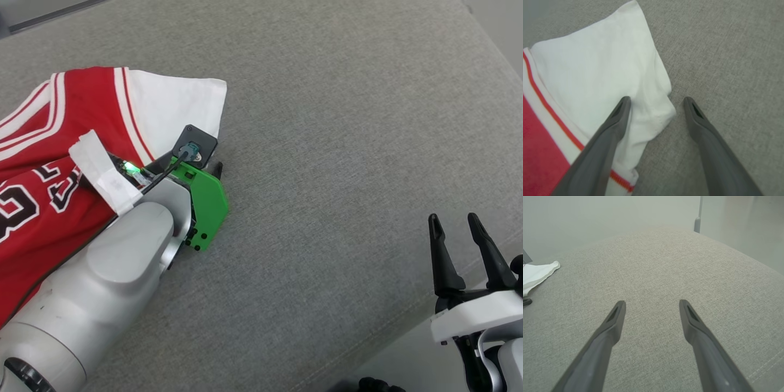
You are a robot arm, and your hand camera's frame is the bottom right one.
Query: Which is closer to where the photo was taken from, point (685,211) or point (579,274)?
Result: Point (579,274)
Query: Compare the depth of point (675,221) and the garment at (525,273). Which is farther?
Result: Point (675,221)
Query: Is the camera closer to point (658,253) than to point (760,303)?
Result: No
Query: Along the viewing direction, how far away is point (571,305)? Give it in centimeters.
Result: 20.6 cm
